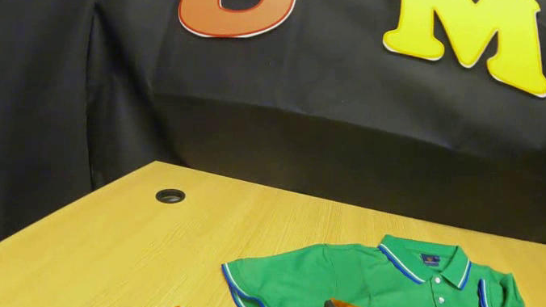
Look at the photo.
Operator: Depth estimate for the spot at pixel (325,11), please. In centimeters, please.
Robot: approximately 38.2 centimeters
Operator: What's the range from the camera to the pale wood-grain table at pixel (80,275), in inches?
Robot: approximately 7.6 inches
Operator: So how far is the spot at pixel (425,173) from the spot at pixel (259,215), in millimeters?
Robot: approximately 304 millimeters
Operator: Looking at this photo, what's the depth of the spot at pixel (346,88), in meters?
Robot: approximately 0.409 meters
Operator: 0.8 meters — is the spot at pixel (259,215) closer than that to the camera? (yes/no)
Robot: yes
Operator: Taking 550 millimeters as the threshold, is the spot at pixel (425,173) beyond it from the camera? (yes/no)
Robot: no
